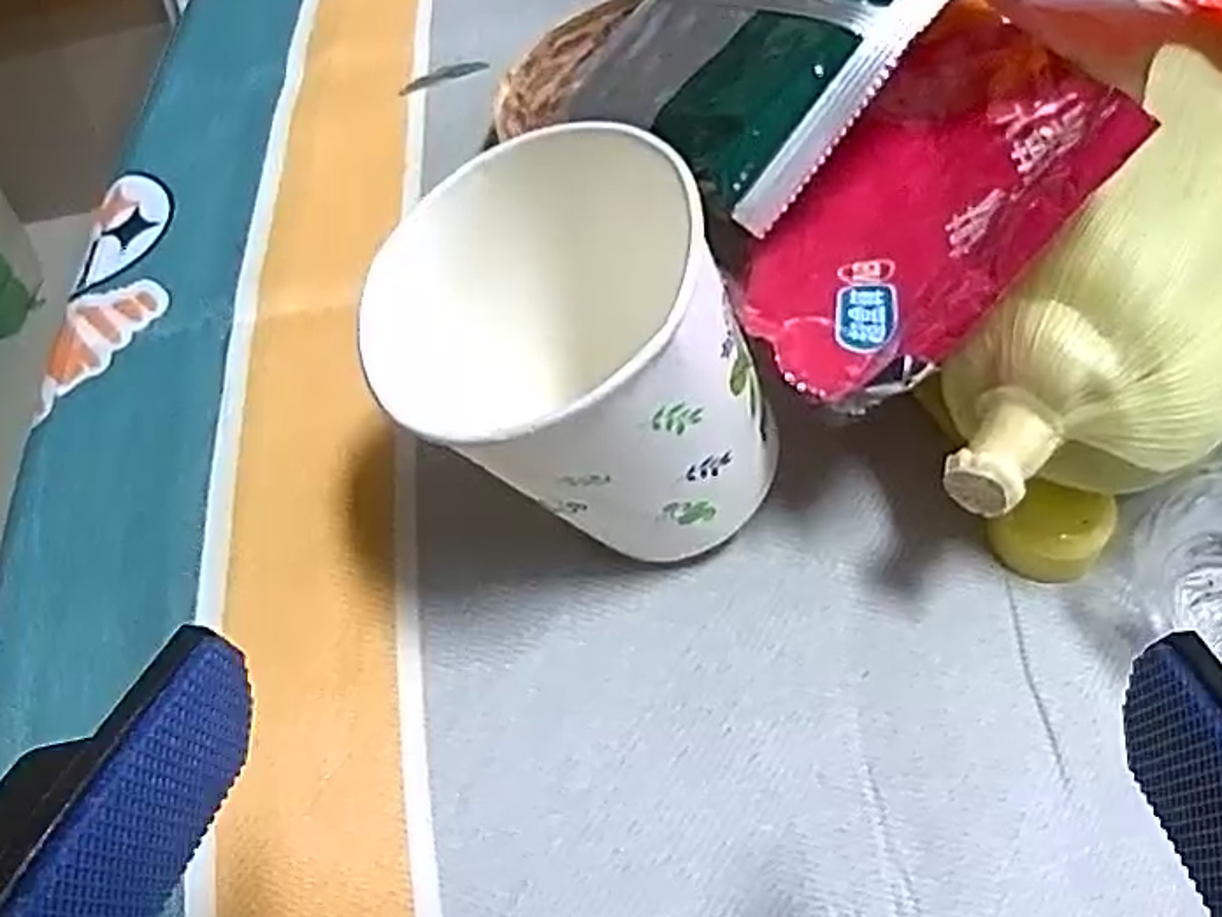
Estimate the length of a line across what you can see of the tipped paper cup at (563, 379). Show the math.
Real size: about 9.2 cm
Opposite edges: (487, 149), (622, 558)
Size in the image = sqrt((622 - 487)^2 + (558 - 149)^2) = 431 px
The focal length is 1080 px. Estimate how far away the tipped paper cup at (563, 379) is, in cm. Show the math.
Distance from the camera = focal length * real size / size in the image = 1080 * 9.2 / 431 = 23.1 cm
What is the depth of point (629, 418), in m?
0.187
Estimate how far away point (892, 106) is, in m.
0.294
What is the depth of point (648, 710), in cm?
22.5
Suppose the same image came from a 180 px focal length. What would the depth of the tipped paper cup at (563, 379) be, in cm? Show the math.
Distance from the camera = focal length * real size / size in the image = 180 * 9.2 / 431 = 3.8 cm
